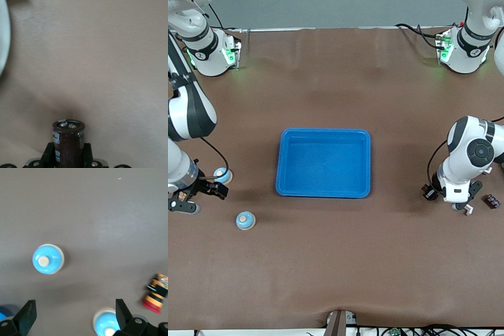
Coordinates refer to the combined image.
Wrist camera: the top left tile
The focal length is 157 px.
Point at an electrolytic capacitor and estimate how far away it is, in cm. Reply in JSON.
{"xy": [68, 139], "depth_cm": 12.6}
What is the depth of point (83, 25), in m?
0.139
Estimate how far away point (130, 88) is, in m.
0.154
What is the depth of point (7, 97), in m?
0.149
